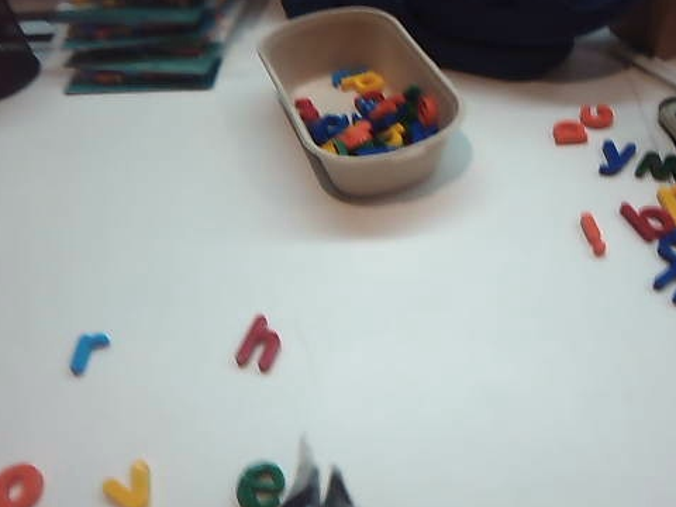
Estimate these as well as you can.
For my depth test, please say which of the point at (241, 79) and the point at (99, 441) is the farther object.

The point at (241, 79) is further away.

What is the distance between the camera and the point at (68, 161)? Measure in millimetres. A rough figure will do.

The depth is 502 millimeters.

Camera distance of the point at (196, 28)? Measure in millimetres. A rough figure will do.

Close to 559 millimeters.

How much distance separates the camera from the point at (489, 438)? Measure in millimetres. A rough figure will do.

I'd estimate 317 millimeters.

